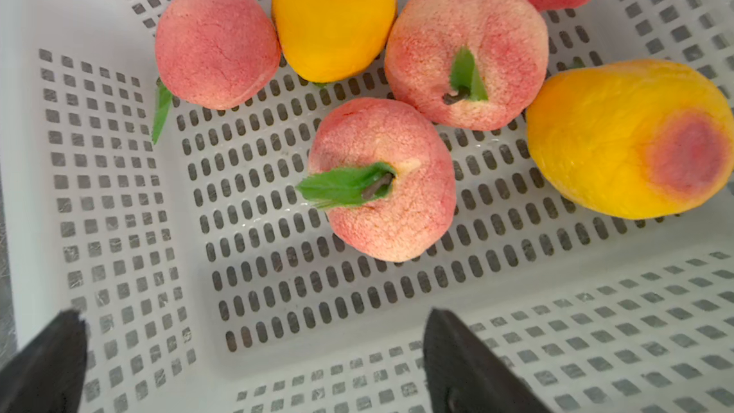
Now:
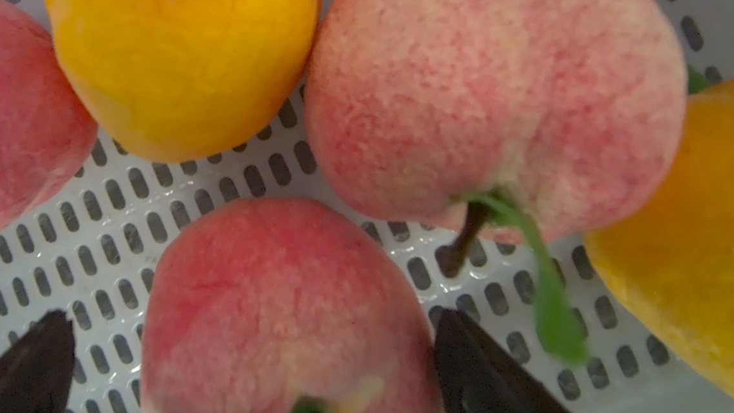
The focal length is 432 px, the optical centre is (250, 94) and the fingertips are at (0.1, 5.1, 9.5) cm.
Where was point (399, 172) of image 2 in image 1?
[427, 61]
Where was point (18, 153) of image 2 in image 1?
[257, 56]
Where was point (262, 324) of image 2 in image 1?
[369, 125]
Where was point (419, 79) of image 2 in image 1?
[436, 22]
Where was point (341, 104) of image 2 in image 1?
[405, 38]
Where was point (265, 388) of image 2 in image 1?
[367, 148]
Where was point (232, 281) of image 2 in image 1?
[358, 111]
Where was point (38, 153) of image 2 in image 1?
[263, 59]
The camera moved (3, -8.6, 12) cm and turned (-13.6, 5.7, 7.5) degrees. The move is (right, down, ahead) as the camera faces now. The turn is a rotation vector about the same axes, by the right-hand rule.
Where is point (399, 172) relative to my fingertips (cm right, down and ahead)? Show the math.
Match in image 1: (427, 61)
Lens distortion: small
With the camera's turn undone = (427, 61) rotated by (13.6, -5.7, -7.5) degrees = (374, -64)
Disparity in y = -64 - 172 = -236 px
Pixels from centre = -64 - 94 = -158 px
Depth = (focal length * move down - pixels from centre * move ahead) / disparity = (432 * (-8.6) - (-158) * 12) / (-236) = (-3715.2 - (-1896)) / (-236) = -1819.2 / (-236) = 7.7 cm
Right of the camera = (x - centre x) * depth / focal length = (399 - 250) * 7.7 / 432 = 2.7 cm
Down from the camera = (y - centre y) * depth / focal length = (172 - 94) * 7.7 / 432 = 1.4 cm
Offset = (right, down, depth) - fingertips = (2.7, 1.4, 7.7) - (0.1, 5.1, 9.5) = (2.6, -3.7, -1.8) cm
Between the fingers? no
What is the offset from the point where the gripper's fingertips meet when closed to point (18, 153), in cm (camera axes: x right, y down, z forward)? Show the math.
Match in image 1: (257, 56)
Lens distortion: small
With the camera's turn undone = (257, 56) rotated by (13.6, -5.7, -7.5) degrees = (201, -49)
Disparity in y = -49 - 153 = -202 px
Pixels from centre = -49 - 94 = -143 px
Depth = (focal length * move down - pixels from centre * move ahead) / disparity = (432 * (-8.6) - (-143) * 12) / (-202) = (-3715.2 - (-1716)) / (-202) = -1999.2 / (-202) = 9.9 cm
Right of the camera = (x - centre x) * depth / focal length = (18 - 250) * 9.9 / 432 = -5.3 cm
Down from the camera = (y - centre y) * depth / focal length = (153 - 94) * 9.9 / 432 = 1.4 cm
Offset = (right, down, depth) - fingertips = (-5.3, 1.4, 9.9) - (0.1, 5.1, 9.5) = (-5.4, -3.7, 0.4) cm
Between the fingers? no
